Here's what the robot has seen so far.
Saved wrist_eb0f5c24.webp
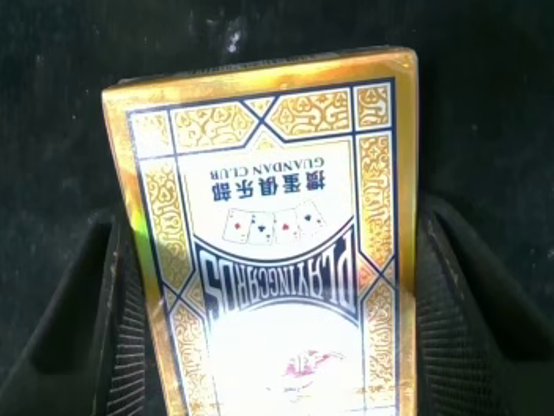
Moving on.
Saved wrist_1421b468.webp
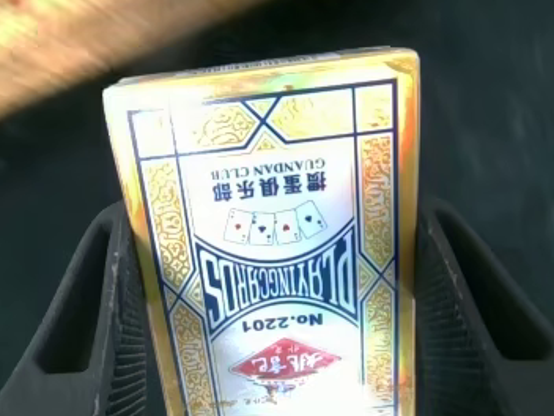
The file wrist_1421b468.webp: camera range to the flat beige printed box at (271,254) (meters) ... 0.10
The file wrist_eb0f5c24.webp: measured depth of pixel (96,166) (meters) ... 0.12
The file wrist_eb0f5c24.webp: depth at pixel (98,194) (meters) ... 0.12
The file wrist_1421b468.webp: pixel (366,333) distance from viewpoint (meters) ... 0.11
